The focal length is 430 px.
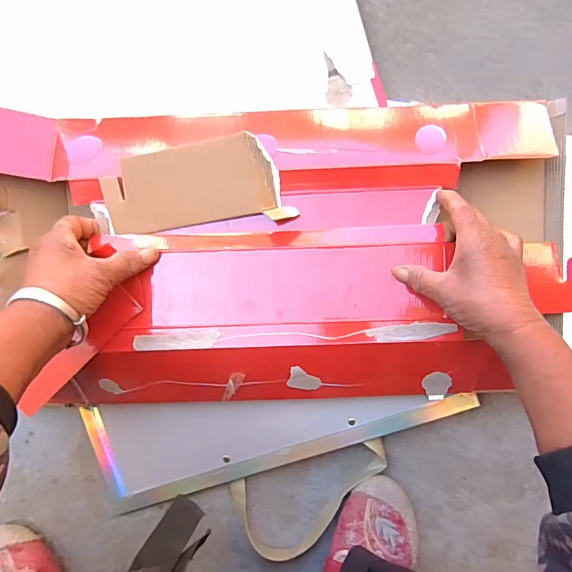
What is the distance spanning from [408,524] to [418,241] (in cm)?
30.9

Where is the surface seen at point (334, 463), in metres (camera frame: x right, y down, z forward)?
(0.058, 0.208, 0.479)

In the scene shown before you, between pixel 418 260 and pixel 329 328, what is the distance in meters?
0.106

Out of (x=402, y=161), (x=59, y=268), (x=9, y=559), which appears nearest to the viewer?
(x=59, y=268)

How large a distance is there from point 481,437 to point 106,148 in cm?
50.7

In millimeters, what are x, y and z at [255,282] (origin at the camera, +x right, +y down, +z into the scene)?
(-26, -2, 411)

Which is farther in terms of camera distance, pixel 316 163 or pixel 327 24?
pixel 327 24

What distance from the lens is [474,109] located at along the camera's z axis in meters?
0.425

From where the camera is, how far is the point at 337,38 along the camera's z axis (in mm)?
467

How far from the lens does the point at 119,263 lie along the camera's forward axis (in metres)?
0.394

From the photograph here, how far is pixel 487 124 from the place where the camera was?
419mm

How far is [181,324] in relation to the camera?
41.8 cm

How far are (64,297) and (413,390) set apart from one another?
0.329 m

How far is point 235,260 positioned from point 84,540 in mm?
371

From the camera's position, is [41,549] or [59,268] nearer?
[59,268]

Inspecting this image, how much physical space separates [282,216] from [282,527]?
1.151 ft

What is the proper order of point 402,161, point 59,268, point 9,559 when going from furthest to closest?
point 9,559 > point 402,161 > point 59,268

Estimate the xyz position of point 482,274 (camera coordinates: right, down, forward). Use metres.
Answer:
(0.158, -0.009, 0.328)

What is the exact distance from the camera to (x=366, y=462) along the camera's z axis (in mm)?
473

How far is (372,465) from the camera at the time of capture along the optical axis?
46.6 cm

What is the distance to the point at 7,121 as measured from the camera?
438mm

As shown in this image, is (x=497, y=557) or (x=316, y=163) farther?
(x=497, y=557)

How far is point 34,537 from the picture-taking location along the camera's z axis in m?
0.477
